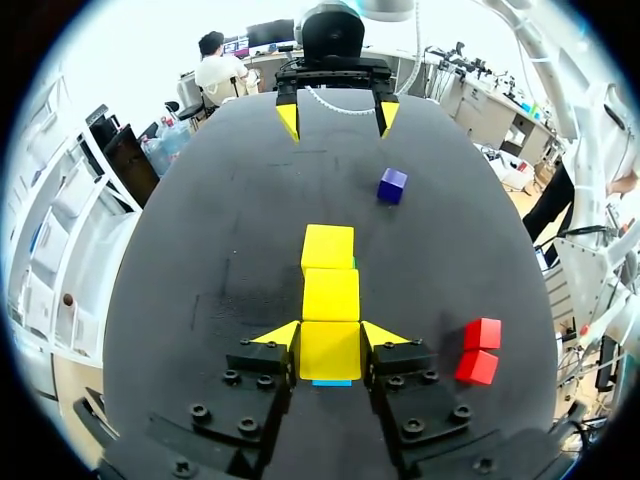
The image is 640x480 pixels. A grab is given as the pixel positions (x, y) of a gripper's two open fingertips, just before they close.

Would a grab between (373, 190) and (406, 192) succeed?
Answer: Yes

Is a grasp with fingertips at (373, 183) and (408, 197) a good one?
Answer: Yes

